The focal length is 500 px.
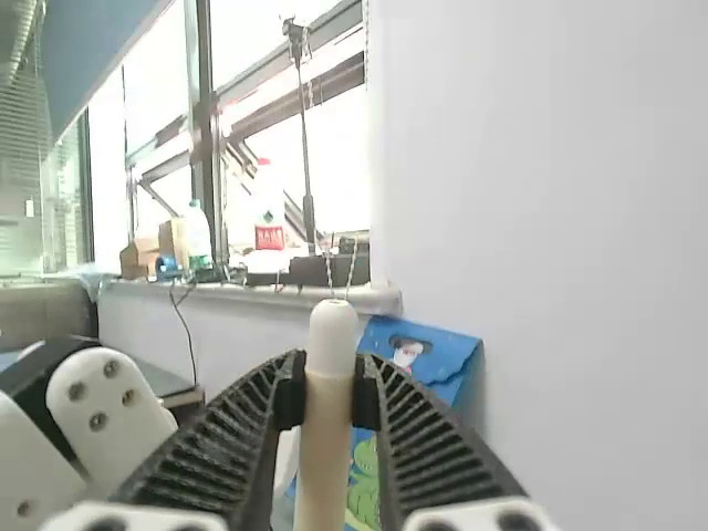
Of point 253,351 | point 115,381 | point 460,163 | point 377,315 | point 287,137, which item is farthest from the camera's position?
point 287,137

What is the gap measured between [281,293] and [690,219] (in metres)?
0.618

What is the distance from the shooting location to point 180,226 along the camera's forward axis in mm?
1404

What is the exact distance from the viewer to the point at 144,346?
60.46 inches

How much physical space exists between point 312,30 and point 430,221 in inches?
22.95

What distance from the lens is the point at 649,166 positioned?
450mm

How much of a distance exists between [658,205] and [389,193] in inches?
13.51

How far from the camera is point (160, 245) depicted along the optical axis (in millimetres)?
1485

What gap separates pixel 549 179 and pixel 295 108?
79.8 centimetres

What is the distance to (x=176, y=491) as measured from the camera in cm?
8.2

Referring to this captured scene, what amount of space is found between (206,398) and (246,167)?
625 mm

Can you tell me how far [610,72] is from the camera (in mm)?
476

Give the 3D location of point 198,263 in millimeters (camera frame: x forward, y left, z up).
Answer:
(1386, 461, 8)

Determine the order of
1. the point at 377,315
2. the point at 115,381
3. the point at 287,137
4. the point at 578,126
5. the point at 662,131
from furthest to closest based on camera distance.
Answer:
1. the point at 287,137
2. the point at 377,315
3. the point at 578,126
4. the point at 662,131
5. the point at 115,381

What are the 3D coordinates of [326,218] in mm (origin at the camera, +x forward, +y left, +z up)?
(1022, 78, 99)

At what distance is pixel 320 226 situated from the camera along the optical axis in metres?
1.020

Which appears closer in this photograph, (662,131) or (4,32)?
(662,131)

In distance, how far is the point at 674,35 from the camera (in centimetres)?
43.5

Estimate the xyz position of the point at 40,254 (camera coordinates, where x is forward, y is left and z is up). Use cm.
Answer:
(226.6, 146.9, 5.2)

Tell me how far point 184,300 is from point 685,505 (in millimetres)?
1123

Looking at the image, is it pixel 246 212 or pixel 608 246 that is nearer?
pixel 608 246

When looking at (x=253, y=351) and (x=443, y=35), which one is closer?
(x=443, y=35)

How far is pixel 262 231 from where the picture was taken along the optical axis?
39.92 inches
